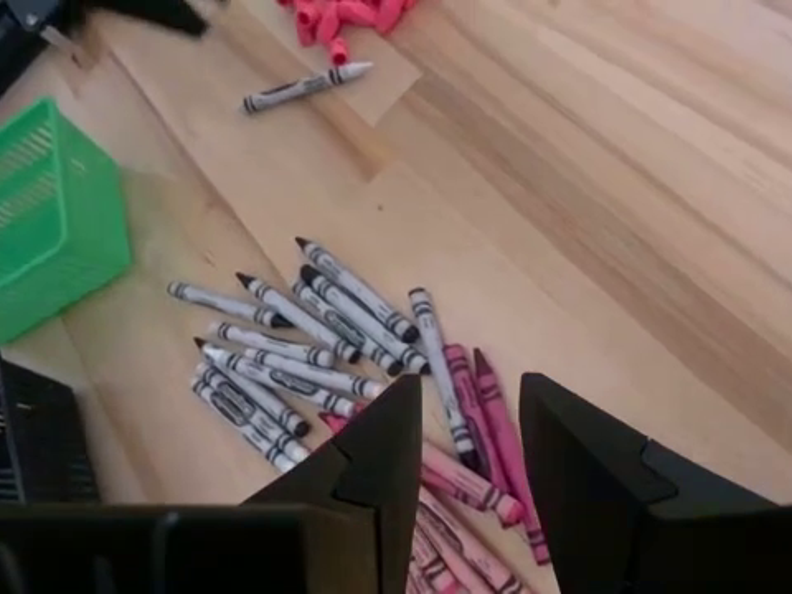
gripper approach offset of the grey-white crayon at <317, 254>:
18.0 centimeters.
end effector to the pink crayon at <482, 558> axial:
7.0 centimeters.
three-part TCP move to the pink-maroon crayon at <492, 403>:
Right 1.9 centimeters, down 6.8 centimeters, forward 10.7 centimeters.
tool-frame planar fingertip move to the pink crayon at <482, 558>:
Right 1.3 centimeters, down 11.8 centimeters.
the grey-white crayon at <317, 254> left/right of gripper:
Left.
